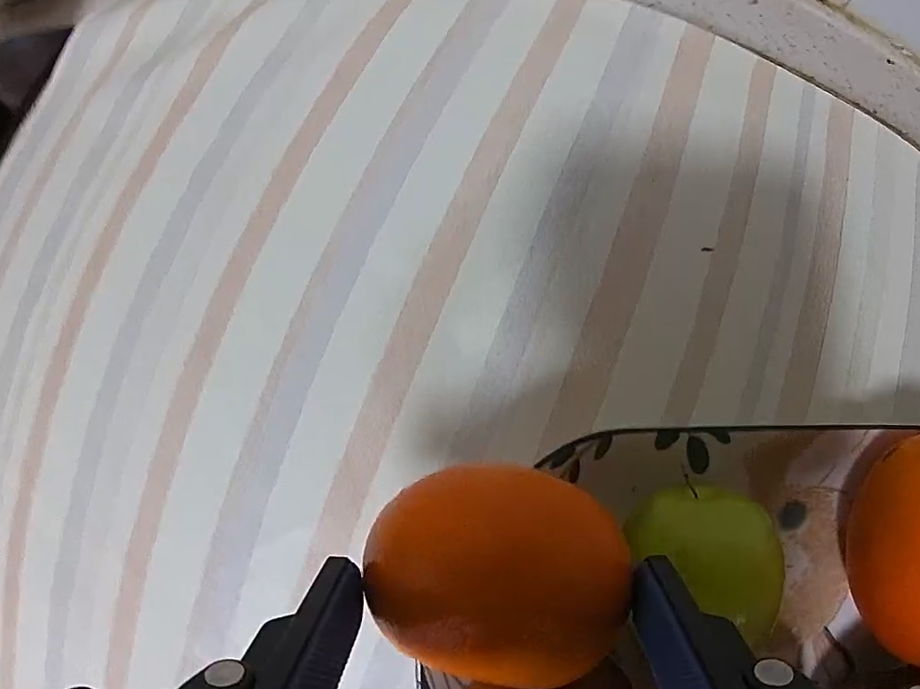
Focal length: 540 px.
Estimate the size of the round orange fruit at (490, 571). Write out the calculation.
Real size ≈ 5.7 cm
Edges: (365, 549), (628, 597)
Size in pixels = √((628 - 365)² + (597 - 549)²) = 267 px
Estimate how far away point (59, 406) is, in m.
0.189
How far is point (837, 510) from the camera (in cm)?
17.4
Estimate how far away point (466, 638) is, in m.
0.100
